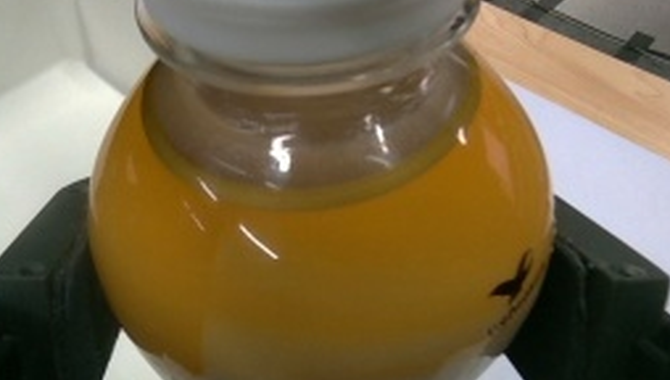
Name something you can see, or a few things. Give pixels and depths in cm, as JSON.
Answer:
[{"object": "upright bottle", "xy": [323, 246], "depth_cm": 6.2}]

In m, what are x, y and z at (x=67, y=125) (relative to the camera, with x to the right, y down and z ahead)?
(-0.178, -0.043, 0.364)

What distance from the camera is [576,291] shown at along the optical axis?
79mm

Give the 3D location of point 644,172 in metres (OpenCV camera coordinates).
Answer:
(0.175, -0.010, 0.349)

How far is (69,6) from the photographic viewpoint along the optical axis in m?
0.374

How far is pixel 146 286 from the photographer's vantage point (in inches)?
2.66

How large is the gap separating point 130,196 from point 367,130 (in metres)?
0.030

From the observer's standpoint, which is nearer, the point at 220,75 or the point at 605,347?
the point at 220,75

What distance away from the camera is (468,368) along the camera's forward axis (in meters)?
0.073

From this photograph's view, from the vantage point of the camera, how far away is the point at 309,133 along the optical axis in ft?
0.203

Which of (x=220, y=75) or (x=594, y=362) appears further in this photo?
(x=594, y=362)

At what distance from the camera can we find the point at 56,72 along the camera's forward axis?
39.2 cm

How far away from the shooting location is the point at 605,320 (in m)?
0.076

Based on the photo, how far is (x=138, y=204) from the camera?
0.223 ft

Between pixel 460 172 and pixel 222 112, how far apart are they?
0.091 feet

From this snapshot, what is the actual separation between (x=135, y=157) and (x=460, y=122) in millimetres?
39
